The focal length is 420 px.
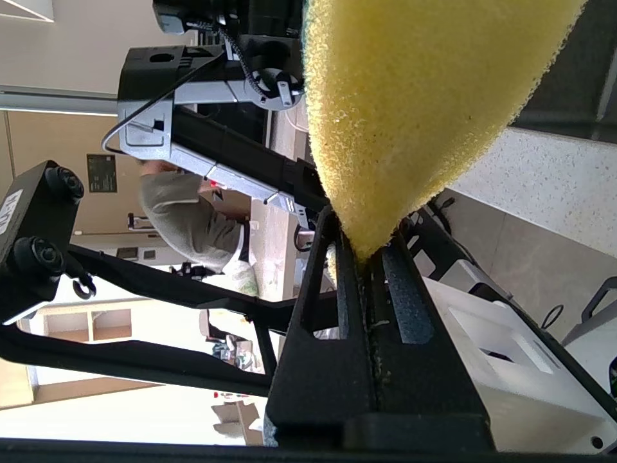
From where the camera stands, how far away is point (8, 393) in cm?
308.5

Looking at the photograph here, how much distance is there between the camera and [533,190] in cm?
46.7

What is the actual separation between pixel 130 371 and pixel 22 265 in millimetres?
83

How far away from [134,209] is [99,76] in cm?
202.9

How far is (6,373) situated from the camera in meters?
3.063

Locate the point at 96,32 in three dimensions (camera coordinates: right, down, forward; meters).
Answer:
(-0.781, -0.731, 1.530)

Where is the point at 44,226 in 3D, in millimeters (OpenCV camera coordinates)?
(-123, -2, 193)

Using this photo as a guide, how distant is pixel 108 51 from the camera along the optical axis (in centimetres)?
155.8

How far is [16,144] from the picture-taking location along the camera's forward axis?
9.607ft

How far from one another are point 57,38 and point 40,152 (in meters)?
1.834

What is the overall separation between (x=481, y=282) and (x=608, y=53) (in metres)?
0.393

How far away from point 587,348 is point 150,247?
3231 millimetres

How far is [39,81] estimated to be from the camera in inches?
60.15

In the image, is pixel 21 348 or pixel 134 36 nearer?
pixel 21 348

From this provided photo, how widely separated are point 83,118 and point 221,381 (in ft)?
10.917

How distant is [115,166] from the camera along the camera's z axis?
3.246m

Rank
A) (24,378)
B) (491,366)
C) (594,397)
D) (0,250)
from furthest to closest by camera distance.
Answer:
1. (24,378)
2. (594,397)
3. (491,366)
4. (0,250)

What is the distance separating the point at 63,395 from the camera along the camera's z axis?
3.299 m

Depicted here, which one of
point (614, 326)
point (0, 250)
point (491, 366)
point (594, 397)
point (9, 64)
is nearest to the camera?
point (0, 250)

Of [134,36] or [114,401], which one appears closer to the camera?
[134,36]

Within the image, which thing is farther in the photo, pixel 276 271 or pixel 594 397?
pixel 276 271

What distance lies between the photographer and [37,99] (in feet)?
5.143

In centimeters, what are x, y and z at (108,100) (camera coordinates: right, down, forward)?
(-78.2, -51.0, 162.8)
